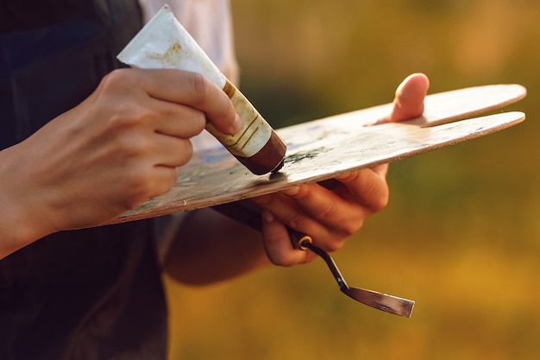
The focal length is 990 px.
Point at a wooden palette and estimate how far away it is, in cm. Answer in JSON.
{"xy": [337, 147], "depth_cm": 74.2}
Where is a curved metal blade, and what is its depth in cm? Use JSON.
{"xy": [381, 301], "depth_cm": 74.0}
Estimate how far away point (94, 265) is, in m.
0.88
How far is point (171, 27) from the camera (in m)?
0.62
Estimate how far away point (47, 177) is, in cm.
63.5
